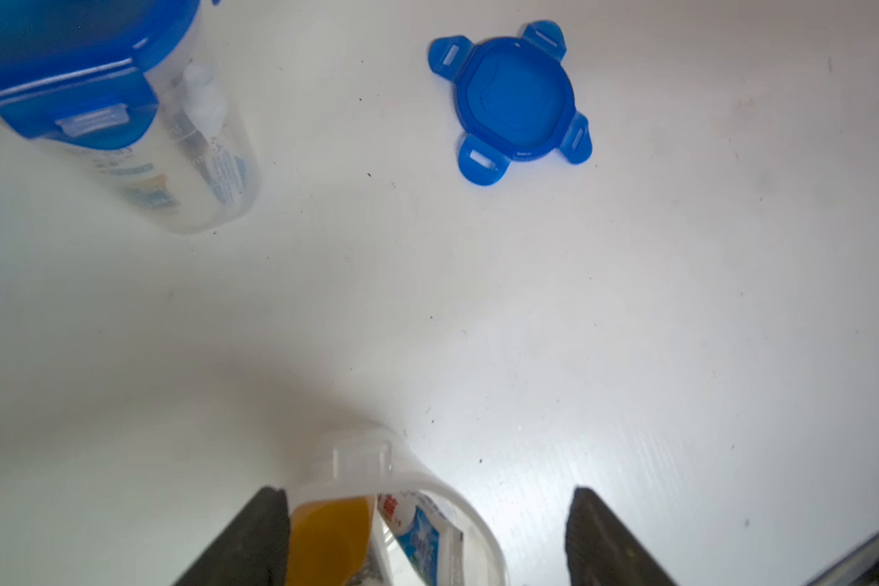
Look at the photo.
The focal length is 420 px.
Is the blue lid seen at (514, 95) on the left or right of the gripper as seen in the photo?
right
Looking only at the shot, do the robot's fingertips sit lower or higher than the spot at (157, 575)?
higher
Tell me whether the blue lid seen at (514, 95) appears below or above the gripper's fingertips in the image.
above
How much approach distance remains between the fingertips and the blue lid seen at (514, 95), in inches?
9.6 in
